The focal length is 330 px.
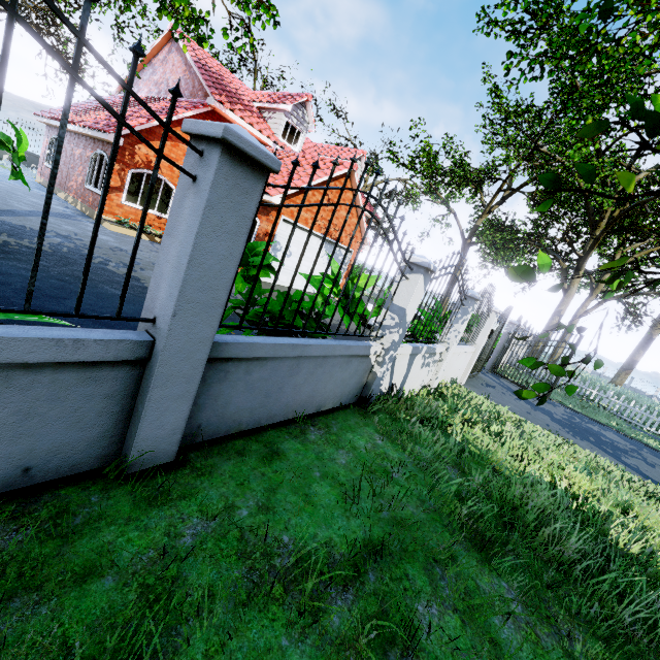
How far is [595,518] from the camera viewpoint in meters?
4.02

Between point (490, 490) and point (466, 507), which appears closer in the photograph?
point (466, 507)

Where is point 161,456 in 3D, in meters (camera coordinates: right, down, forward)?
(-1.22, 0.91, 2.38)

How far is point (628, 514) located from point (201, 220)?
6717 mm

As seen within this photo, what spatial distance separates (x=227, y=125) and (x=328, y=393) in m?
3.13

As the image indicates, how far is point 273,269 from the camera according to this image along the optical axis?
4.68 m

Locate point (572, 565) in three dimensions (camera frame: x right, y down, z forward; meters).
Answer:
(2.17, 2.10, 2.94)

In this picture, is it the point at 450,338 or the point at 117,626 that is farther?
the point at 450,338

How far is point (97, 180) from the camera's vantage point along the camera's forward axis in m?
16.7

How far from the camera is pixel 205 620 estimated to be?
156 centimetres

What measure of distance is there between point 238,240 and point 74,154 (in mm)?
18775

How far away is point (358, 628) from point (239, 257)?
7.53 feet

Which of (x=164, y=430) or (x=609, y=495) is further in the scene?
(x=609, y=495)

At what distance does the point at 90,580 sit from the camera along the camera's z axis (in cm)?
158

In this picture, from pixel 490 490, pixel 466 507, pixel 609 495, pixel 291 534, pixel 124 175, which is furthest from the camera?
pixel 124 175

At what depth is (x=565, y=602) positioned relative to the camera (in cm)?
264

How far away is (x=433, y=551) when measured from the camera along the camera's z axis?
99.5 inches

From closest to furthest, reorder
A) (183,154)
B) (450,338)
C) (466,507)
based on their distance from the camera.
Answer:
(466,507), (450,338), (183,154)

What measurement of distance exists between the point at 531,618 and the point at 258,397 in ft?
8.79

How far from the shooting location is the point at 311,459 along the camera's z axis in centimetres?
317

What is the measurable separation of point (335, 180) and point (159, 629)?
14121 millimetres

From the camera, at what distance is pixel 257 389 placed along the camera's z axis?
10.1 feet

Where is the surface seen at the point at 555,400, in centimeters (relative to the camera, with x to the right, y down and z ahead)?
(996, 312, 1459)
